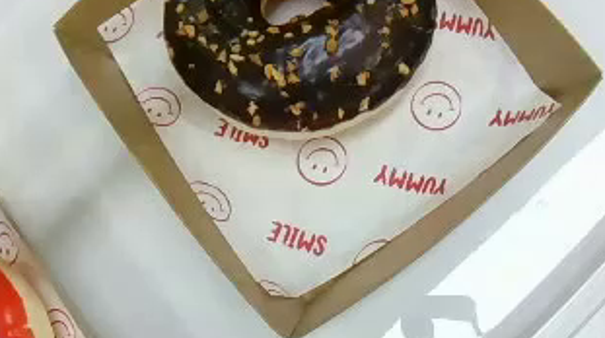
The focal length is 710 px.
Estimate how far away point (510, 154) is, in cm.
22.2
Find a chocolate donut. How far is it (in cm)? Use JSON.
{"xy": [321, 70], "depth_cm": 21.5}
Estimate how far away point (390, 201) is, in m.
0.235
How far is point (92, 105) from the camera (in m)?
0.263
